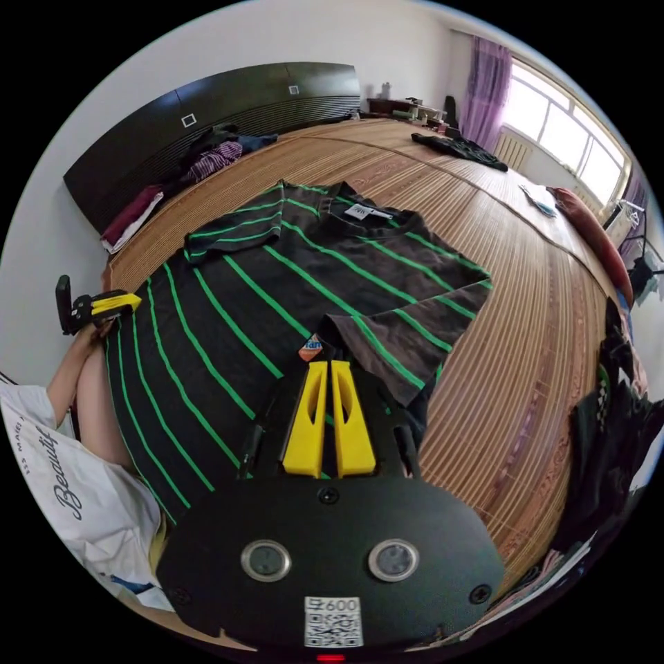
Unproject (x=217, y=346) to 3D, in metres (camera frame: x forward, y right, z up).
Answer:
(0.322, -0.204, -0.013)

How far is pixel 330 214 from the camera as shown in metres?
0.379

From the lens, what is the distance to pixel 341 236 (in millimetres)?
394

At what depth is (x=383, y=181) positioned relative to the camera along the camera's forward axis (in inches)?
19.58

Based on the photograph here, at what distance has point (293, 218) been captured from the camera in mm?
435

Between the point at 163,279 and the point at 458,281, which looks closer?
the point at 458,281

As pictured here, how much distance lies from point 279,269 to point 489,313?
1.435ft

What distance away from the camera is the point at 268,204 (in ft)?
1.569

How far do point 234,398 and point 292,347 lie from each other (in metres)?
0.131

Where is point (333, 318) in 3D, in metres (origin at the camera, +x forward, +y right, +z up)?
(0.323, 0.008, 0.035)

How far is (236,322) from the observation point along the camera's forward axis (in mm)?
337

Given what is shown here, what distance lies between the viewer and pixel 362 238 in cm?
39.0

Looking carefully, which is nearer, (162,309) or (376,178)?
(162,309)

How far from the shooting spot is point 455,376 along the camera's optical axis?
0.918ft

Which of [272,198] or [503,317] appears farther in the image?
[272,198]

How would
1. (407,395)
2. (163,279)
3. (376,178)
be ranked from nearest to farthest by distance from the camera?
(407,395) → (163,279) → (376,178)

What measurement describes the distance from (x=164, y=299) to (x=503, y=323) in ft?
2.567

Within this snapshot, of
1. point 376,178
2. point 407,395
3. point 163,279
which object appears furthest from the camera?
point 376,178

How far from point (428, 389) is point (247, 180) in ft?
2.954

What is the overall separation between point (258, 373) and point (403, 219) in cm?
47.1

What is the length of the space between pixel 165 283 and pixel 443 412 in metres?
0.689

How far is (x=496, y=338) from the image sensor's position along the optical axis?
11.59 inches

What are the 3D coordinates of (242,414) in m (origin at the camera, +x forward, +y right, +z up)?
(0.282, -0.139, -0.121)
